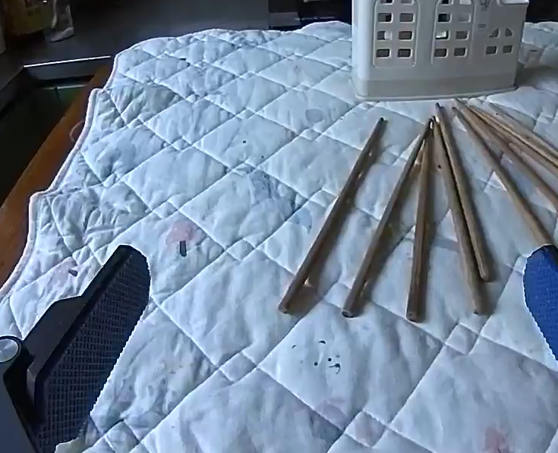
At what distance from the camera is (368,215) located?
34.0cm

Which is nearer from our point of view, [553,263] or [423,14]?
[553,263]

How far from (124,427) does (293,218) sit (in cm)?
19.1

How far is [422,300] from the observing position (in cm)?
27.6

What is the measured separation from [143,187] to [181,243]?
0.086 metres

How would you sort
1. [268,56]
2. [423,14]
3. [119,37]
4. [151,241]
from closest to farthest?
[151,241] < [423,14] < [268,56] < [119,37]

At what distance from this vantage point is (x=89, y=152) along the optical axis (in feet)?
1.413

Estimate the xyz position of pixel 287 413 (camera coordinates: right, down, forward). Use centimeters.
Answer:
(0.2, 9.8, 23.0)

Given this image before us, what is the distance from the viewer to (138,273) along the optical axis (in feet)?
0.366

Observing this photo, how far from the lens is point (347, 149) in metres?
0.406

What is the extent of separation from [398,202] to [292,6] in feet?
2.046

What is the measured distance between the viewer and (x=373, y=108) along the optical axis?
0.458 m

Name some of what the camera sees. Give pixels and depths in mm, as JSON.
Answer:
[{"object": "white utensil holder", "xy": [433, 26], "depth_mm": 416}, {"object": "quilted cloth", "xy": [271, 423], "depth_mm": 226}]

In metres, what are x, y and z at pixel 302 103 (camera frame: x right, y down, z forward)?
(0.024, -0.127, 0.475)

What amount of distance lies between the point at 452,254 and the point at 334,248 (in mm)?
80

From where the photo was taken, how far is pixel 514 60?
1.482 feet

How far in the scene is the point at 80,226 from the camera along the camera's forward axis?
0.346 m

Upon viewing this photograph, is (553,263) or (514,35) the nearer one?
(553,263)
